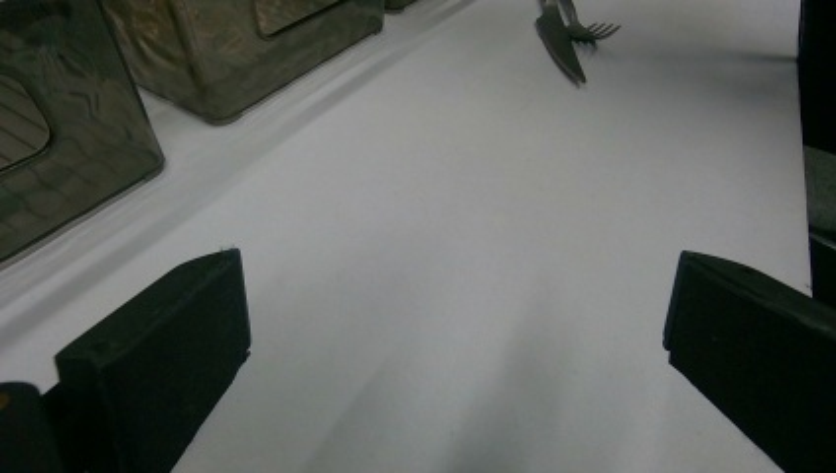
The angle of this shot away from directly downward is 41 deg.
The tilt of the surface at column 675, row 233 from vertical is 90 deg.
